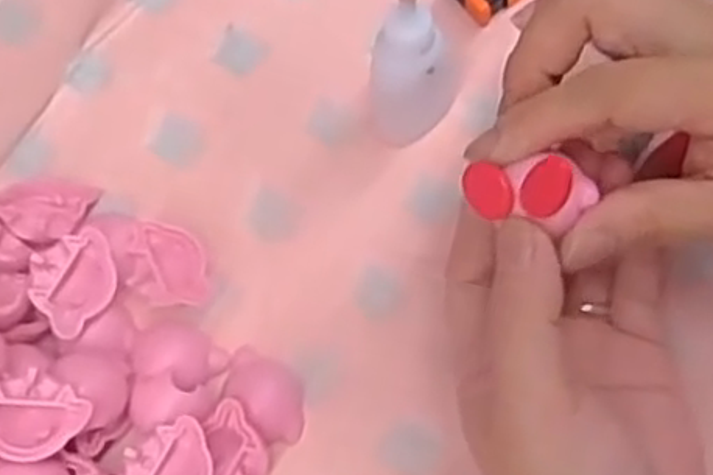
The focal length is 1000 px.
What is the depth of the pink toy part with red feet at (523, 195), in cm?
28.1
